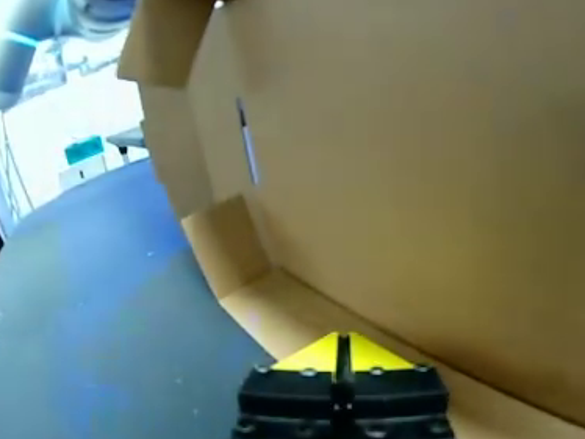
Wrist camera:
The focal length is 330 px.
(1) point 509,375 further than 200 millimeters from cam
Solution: no
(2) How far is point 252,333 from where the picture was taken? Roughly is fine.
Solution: 136 millimeters
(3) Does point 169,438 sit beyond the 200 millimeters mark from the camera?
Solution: no
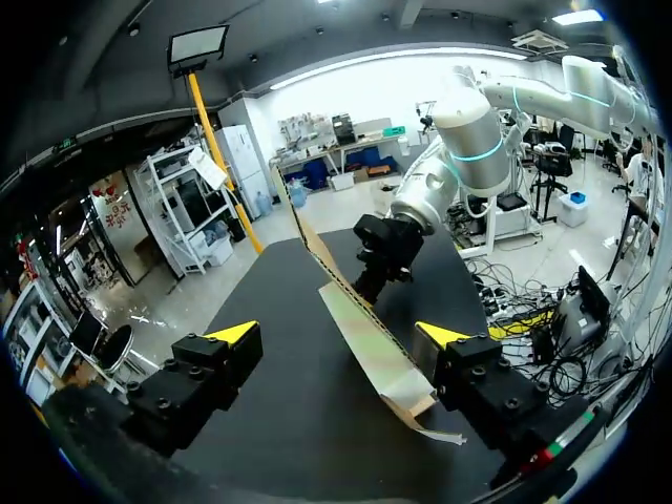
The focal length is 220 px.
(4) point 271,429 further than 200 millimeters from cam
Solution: yes
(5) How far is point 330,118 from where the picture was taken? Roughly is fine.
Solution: 4189 millimeters
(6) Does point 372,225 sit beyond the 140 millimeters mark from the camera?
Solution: yes
